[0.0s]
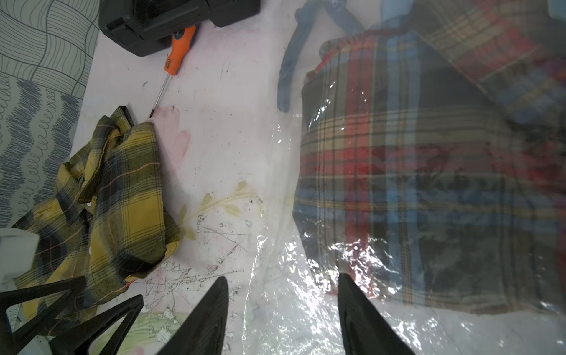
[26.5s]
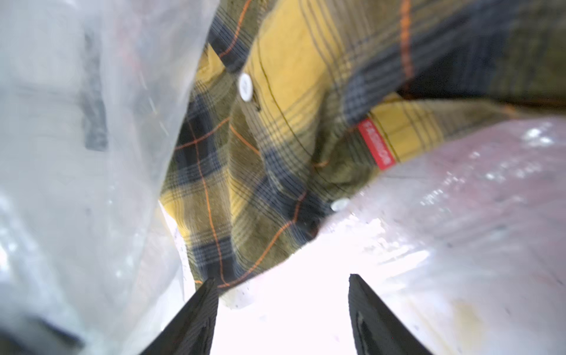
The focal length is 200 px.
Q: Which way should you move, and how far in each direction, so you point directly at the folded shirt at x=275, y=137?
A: It needs 0.3cm left and 5.9cm up.
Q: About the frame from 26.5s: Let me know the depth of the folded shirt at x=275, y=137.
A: Depth: 9.7cm.
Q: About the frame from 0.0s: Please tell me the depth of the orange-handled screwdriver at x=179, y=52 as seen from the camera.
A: It's 28.8cm away.
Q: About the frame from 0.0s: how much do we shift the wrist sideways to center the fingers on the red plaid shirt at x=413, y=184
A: Around 8.9cm right.
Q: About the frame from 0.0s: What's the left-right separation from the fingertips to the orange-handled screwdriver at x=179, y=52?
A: It's 14.9cm left.
